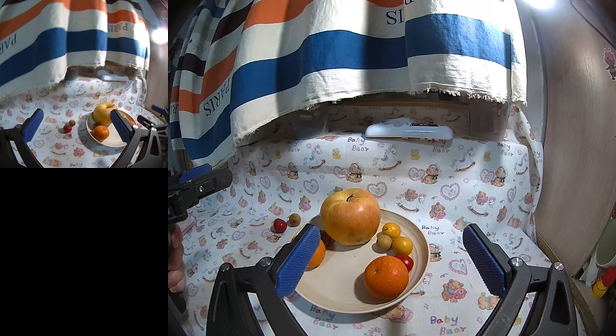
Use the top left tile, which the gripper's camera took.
(1) I'd like the distance from the camera to the small brown fruit located at (x=72, y=122). I need it in inches. Roughly is fine.
Solution: It's about 10 inches away.
(2) How far does the striped cloth located at (x=50, y=45) lie from the point of view of this shot, in inches? Roughly is fine.
Solution: I'd say 5 inches.
(3) Checking: how far is the cream plate located at (x=112, y=140) from my camera right now, in inches? Roughly is fine.
Solution: Depth: 7 inches.
